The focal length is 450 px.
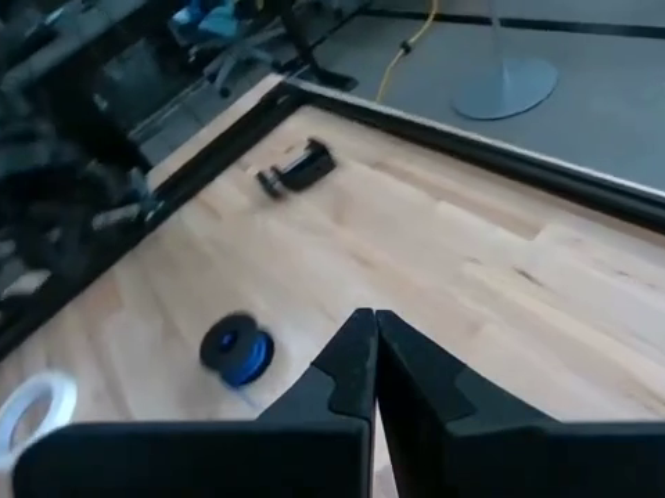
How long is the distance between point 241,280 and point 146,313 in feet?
0.471

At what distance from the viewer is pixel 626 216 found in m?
0.378

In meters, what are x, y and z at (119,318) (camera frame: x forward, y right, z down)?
(0.589, -0.281, 0.092)

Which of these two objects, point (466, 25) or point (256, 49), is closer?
point (466, 25)

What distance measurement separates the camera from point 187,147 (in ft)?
2.720

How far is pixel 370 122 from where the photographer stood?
0.624 meters

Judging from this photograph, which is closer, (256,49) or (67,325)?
(67,325)

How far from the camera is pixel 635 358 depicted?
0.309m

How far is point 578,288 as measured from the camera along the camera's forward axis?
0.358 meters

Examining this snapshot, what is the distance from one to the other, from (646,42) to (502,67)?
0.513 meters

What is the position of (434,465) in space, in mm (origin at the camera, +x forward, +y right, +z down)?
(61, 14, 30)

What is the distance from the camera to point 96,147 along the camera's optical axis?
93.4cm

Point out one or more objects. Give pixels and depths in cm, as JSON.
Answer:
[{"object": "spool", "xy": [233, 347], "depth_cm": 42.9}]

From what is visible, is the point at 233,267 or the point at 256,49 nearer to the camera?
the point at 233,267

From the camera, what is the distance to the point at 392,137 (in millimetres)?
588

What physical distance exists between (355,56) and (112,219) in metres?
2.386

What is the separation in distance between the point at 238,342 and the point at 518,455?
41.0 cm

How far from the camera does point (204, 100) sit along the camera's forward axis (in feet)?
9.786
